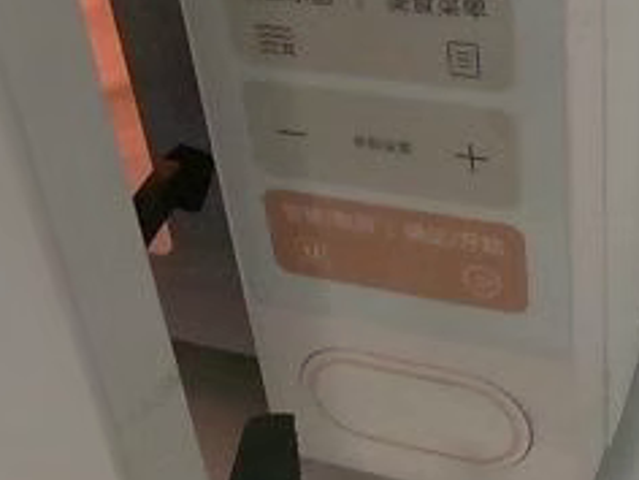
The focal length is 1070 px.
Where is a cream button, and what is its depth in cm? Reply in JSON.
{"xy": [412, 408], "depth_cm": 24.9}
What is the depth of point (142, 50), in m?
0.238
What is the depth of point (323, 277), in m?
0.237
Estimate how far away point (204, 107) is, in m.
0.224
